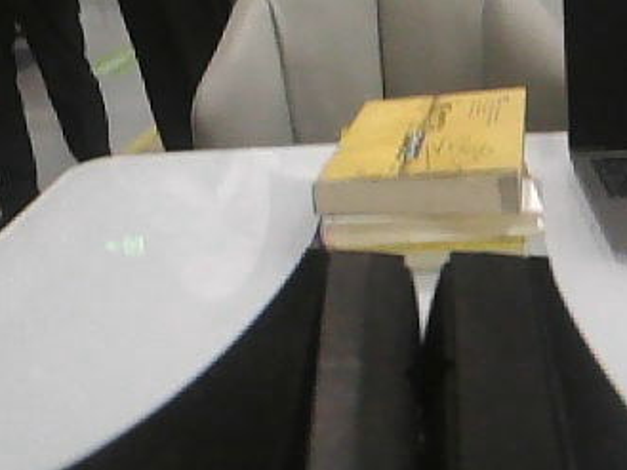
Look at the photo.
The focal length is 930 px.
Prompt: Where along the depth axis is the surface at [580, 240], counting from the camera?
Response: Roughly 26.7 in.

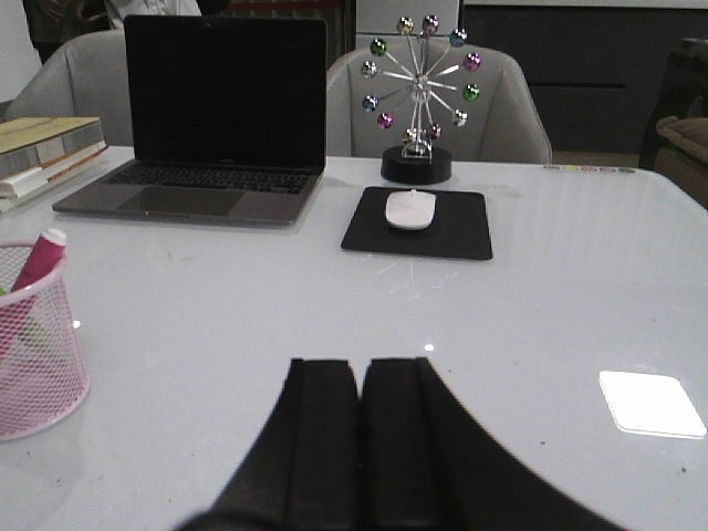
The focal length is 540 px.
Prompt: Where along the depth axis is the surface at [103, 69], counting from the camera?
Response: Roughly 47.6 in.

